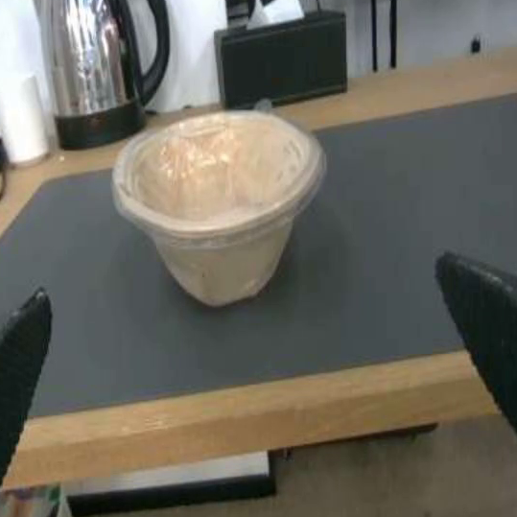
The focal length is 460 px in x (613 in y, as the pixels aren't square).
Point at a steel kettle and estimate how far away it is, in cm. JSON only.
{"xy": [102, 88], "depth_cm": 71.3}
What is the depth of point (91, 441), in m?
0.226
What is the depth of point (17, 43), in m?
0.834
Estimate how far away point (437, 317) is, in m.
0.264
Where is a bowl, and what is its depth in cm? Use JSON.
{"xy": [217, 187], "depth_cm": 40.4}
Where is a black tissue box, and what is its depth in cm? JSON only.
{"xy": [284, 62], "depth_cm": 72.4}
